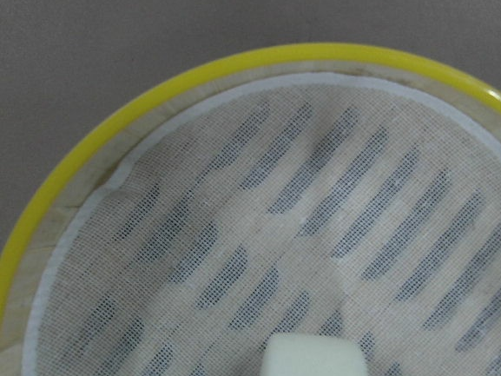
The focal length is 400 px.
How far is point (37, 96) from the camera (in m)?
0.189
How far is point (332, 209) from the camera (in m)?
0.166
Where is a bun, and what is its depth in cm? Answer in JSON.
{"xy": [313, 368], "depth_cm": 11.6}
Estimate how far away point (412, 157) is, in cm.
16.4
